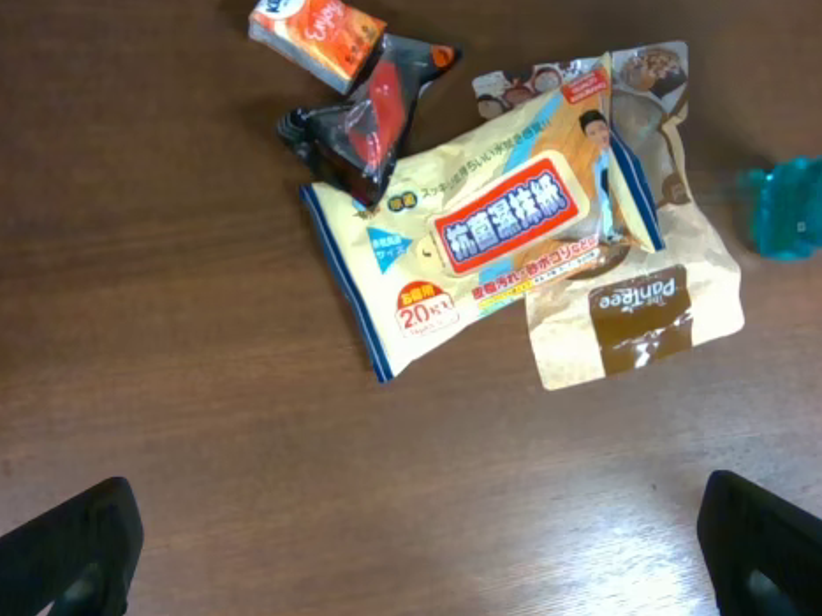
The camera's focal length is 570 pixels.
Operator: In the frame, are the jaws right or left of the small orange packet?
A: right
B: left
Robot: A
Operator: After a forward step of 17 in, would the gripper's fingertips sit beyond the small orange packet?
A: Yes
B: No
Robot: A
